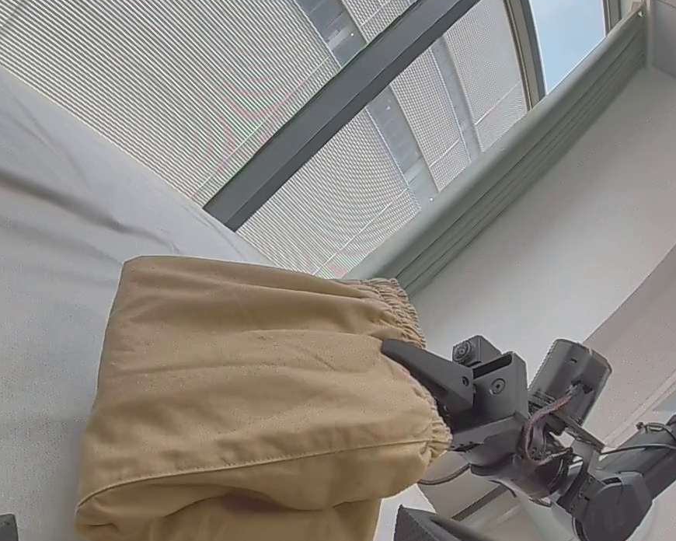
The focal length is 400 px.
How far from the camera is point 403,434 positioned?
20.4 centimetres

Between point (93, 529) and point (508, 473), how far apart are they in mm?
293

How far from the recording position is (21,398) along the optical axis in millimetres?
223

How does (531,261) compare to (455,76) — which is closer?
(455,76)

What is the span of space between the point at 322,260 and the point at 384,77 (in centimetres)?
82.9

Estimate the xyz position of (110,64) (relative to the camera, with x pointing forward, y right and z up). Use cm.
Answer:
(97.6, -60.6, 62.4)

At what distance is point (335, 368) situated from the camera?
0.228 metres

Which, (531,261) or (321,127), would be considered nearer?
(321,127)

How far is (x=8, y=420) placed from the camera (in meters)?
0.200

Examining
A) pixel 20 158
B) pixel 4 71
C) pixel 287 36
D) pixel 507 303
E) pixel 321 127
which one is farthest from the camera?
pixel 507 303

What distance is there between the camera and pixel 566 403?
0.301 meters

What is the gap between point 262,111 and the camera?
1.394 metres

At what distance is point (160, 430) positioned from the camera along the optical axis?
16.8 centimetres

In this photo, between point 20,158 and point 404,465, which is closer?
point 404,465

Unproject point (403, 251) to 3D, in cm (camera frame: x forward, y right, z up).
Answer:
(201.9, 31.8, 9.3)

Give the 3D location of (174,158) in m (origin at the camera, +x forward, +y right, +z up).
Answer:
(1.285, -0.536, 0.399)

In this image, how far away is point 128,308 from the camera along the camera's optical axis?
0.809 feet

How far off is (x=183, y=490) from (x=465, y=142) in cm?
211.4

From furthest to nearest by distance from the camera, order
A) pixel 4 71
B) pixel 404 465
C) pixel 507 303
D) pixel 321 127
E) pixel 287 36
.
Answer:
1. pixel 507 303
2. pixel 321 127
3. pixel 287 36
4. pixel 4 71
5. pixel 404 465

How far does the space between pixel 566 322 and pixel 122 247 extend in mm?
2017

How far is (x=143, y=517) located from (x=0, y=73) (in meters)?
0.987

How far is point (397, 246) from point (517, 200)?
30.77 inches

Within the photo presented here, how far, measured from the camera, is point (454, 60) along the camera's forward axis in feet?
5.573
